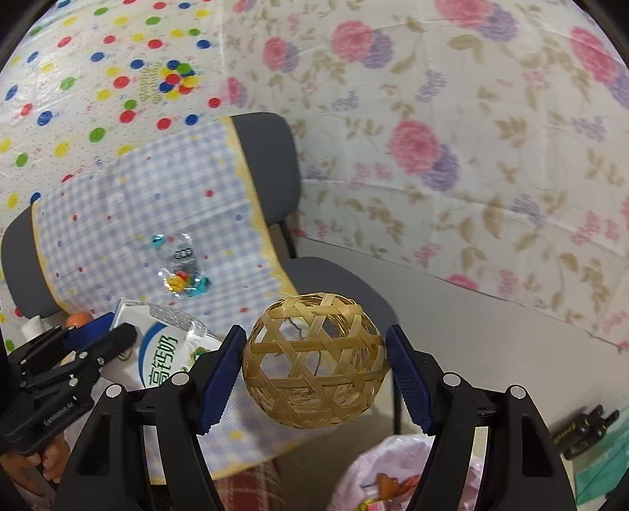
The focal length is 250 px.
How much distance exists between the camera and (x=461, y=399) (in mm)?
58

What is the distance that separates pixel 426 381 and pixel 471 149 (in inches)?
16.75

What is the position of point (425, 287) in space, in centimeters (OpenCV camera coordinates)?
(26.0, 7.4, 53.6)

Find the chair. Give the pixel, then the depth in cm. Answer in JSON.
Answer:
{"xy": [267, 154], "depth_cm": 51.2}

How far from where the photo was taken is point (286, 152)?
20.64 inches

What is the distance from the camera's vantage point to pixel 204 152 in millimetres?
469

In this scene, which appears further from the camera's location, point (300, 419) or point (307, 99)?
point (307, 99)

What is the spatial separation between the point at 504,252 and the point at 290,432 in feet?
1.526

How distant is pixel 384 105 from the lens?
416mm

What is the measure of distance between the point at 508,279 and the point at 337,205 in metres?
0.443

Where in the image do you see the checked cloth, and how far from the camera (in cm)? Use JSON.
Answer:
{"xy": [131, 202], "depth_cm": 41.8}

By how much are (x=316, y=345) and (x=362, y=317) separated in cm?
2.7

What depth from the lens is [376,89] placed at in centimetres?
40.8

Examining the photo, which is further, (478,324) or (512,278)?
(478,324)

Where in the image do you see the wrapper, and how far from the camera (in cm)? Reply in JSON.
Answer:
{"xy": [179, 266], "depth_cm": 47.0}

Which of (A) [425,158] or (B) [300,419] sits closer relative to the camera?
(B) [300,419]

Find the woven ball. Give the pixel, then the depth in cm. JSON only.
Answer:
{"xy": [314, 360], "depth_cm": 9.9}

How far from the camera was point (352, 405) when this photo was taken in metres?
0.098

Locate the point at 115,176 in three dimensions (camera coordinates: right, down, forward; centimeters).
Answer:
(-43.8, -18.1, 39.4)

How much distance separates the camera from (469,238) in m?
0.415

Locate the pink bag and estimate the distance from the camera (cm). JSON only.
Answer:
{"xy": [376, 474], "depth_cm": 29.3}

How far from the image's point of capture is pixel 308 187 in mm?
666
